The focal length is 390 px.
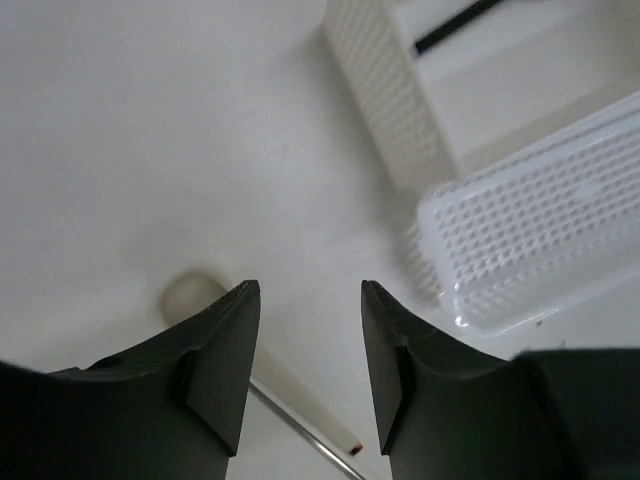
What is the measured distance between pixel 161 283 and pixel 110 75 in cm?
13.6

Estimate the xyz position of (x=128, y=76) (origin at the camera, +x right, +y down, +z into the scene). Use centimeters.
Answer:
(-12.3, -10.7, 24.6)

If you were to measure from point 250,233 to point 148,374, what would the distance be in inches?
8.01

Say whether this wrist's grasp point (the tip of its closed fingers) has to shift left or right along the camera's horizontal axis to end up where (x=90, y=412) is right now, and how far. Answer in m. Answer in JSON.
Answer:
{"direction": "left", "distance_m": 0.023}

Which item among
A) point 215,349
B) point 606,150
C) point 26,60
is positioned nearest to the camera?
point 215,349

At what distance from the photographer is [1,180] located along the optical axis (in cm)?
24.4

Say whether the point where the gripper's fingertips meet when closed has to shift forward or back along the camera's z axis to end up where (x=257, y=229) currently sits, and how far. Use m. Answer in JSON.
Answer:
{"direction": "forward", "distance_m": 0.113}

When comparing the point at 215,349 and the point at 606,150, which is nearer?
the point at 215,349

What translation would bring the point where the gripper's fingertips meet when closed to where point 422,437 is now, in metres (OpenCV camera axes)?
(0.022, 0.015, -0.086)

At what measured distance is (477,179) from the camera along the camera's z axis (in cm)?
26.8

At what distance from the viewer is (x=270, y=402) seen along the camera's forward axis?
0.274 meters

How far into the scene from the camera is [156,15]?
0.244 metres

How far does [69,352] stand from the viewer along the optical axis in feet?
0.845

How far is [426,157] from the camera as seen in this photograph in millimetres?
216

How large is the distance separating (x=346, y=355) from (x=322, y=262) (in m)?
0.069

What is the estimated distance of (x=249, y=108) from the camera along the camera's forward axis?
0.255 meters

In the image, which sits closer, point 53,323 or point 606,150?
point 53,323

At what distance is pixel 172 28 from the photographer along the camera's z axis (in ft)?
0.806

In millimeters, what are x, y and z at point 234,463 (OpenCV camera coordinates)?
(-63, 155, 275)

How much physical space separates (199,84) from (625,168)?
0.305 m

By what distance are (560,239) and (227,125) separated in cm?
24.7

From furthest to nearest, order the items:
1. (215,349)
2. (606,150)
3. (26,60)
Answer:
(606,150)
(26,60)
(215,349)

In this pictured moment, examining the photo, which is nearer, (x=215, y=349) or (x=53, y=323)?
(x=215, y=349)

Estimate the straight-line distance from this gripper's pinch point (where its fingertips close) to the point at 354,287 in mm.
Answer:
127

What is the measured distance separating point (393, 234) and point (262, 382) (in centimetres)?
13.8

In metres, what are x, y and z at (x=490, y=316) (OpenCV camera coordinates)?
(0.122, 0.052, 0.283)

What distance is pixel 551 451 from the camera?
0.033 metres
